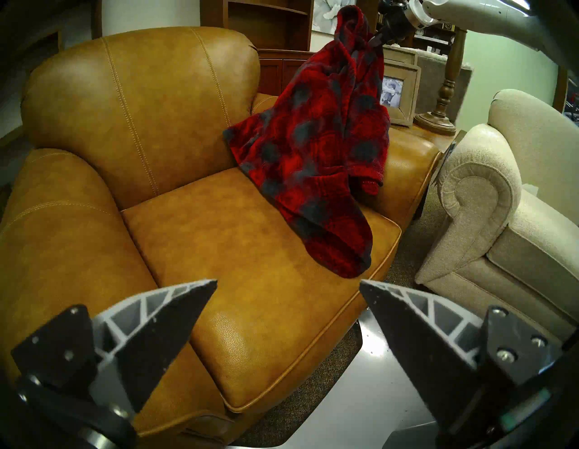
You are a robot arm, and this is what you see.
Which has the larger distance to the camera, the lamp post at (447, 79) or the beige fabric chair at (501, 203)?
The lamp post
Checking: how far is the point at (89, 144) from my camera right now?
Approximately 46.5 cm
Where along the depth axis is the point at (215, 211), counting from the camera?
Approximately 49.0 cm
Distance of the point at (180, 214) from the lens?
Approximately 47.6 cm
